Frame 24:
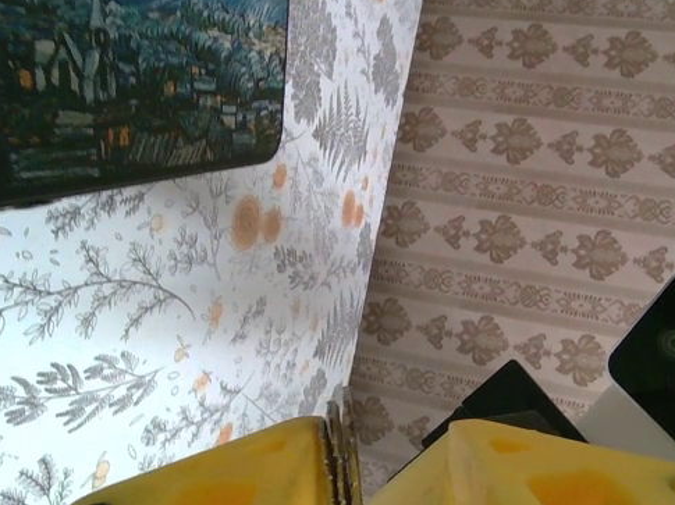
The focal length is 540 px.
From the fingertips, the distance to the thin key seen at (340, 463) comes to 0.6 inches.
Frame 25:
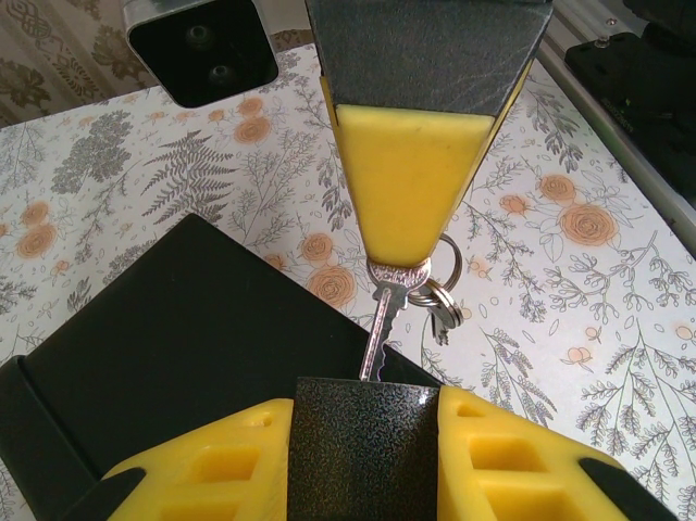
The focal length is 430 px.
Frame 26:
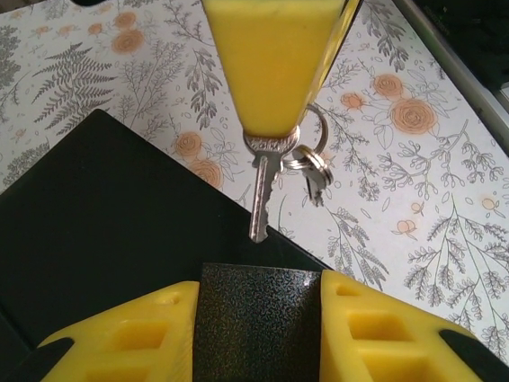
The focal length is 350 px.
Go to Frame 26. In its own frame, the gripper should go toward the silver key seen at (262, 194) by 0.1 inches right and 0.9 inches up.
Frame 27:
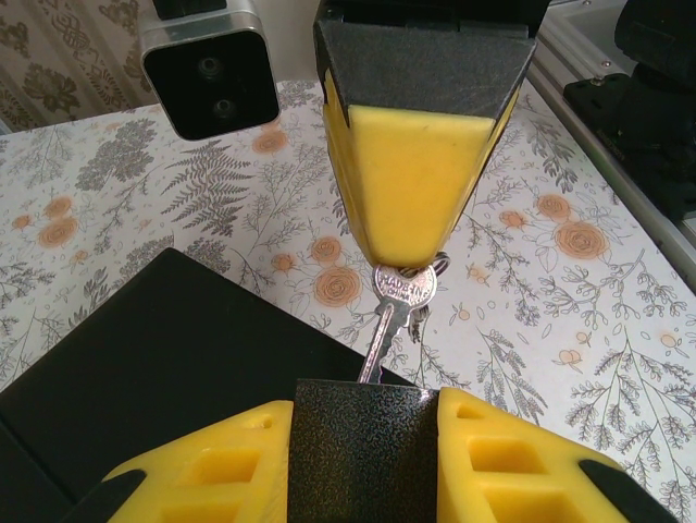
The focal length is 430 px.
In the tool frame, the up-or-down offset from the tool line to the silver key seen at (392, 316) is 0.6 inches up.
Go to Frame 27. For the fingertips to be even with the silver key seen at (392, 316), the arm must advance 0.7 inches.
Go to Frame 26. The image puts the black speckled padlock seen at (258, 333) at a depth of 3.2 inches.
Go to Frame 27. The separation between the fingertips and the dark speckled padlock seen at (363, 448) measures 0.5 inches.
